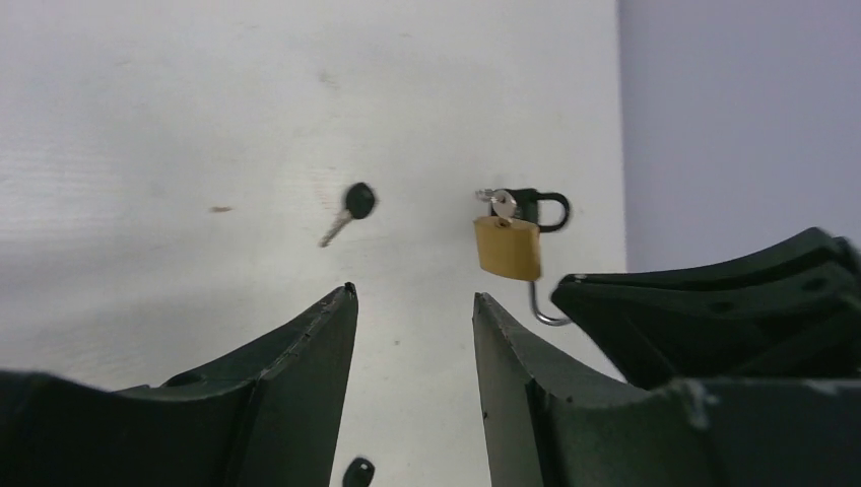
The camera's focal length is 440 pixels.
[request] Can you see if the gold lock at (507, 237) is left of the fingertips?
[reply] Nope.
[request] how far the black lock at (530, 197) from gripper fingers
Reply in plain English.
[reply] Approximately 0.338 m.
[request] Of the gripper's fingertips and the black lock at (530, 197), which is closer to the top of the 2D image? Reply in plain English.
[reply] The black lock at (530, 197) is closer to the top edge than the gripper's fingertips.
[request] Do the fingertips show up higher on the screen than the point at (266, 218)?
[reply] Nope.
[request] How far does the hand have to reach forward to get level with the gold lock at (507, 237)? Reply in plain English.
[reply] 0.067 m ahead.
